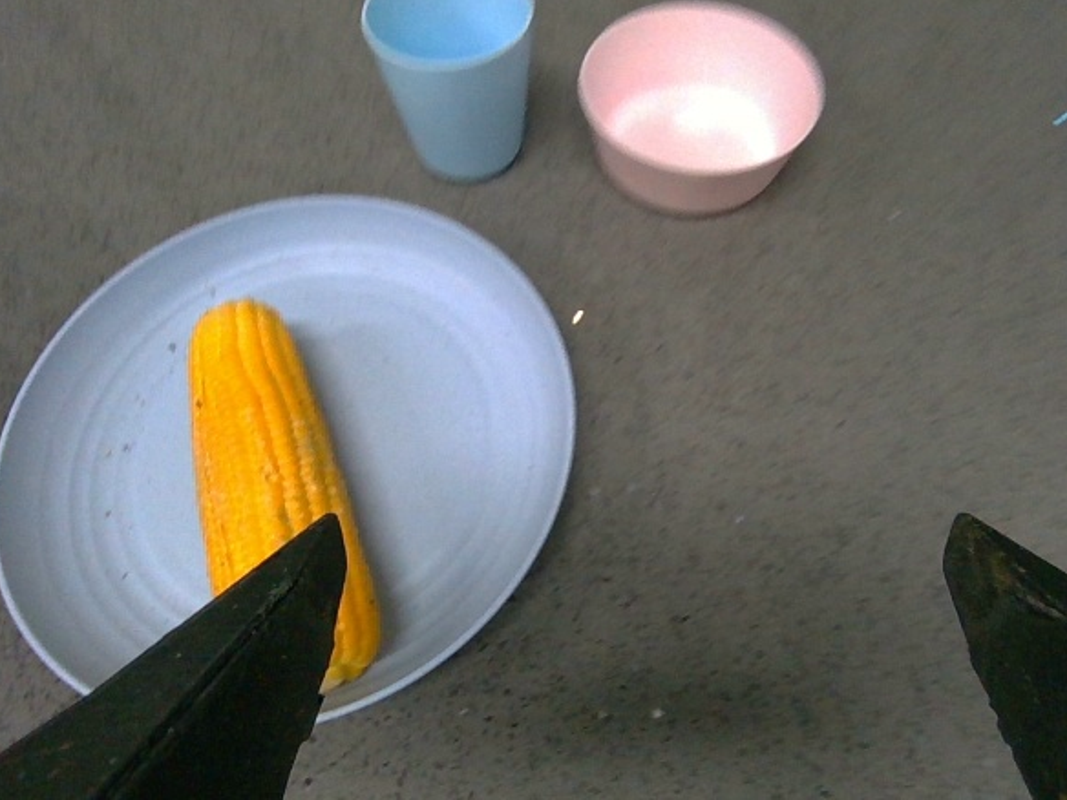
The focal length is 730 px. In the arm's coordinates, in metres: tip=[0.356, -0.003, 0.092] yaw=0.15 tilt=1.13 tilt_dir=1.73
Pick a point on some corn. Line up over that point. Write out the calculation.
Corn: at (269, 475)
Spot straight below the gripper: (600, 738)
Offset right in the picture ≈ -0.116 m
Offset up in the picture ≈ 0.073 m
Picture right, in the arm's axes = (cos(yaw), sin(yaw)) = (cos(0.15), sin(0.15)) = (0.989, 0.149)
Picture up, in the arm's axes = (-sin(yaw), cos(yaw)) = (-0.149, 0.989)
Move = offset right × picture right + offset up × picture up = -0.116 × (0.989, 0.149) + 0.073 × (-0.149, 0.989) = (-0.126, 0.055) m
Goal = tip + move = (0.356, -0.003) + (-0.126, 0.055) = (0.230, 0.052) m
Length of the move = √((-0.126)² + 0.055²) = 0.137 m
Lined up before the move (within 0.02 m)? 0.137 ≥ 0.02, so no
